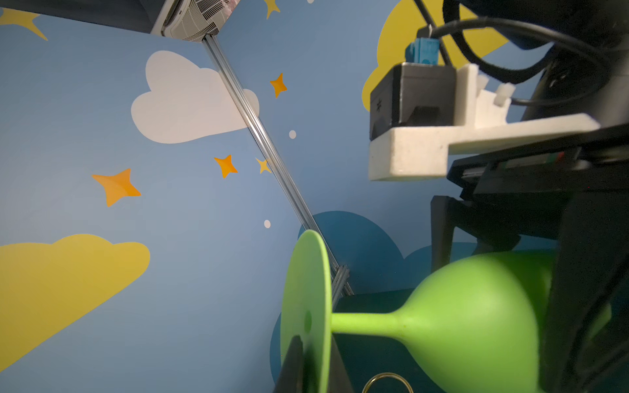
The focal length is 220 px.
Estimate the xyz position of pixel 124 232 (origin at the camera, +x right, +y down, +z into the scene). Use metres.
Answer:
(-0.342, 0.062, 0.387)

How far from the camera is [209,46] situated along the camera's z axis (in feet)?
2.289

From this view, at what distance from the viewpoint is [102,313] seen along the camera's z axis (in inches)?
12.85

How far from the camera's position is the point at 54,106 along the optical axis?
0.374m

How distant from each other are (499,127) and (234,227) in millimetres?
570

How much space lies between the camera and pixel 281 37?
0.641 metres

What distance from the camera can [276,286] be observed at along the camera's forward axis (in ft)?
2.046

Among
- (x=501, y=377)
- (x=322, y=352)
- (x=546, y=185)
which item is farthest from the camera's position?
(x=546, y=185)

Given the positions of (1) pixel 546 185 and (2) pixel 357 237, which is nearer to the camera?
(1) pixel 546 185

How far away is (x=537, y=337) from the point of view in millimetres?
87

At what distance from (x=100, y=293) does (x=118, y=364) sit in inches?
4.28

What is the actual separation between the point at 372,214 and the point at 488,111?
0.654 m

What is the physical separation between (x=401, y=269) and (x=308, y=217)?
365mm

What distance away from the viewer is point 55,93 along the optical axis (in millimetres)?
381

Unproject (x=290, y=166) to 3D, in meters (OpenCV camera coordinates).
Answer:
(-0.086, -0.089, 0.777)

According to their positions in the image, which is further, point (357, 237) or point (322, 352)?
point (357, 237)

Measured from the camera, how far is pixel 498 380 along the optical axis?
3.31 inches

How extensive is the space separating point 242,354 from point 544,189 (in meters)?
0.578

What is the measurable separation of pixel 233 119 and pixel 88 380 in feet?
2.043

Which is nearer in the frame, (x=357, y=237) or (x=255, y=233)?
(x=255, y=233)

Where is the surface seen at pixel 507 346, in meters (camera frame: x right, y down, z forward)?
(0.078, 0.056, 0.085)

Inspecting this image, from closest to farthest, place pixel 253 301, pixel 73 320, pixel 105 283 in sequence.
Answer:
pixel 73 320 → pixel 105 283 → pixel 253 301

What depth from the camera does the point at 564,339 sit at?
3.25 inches
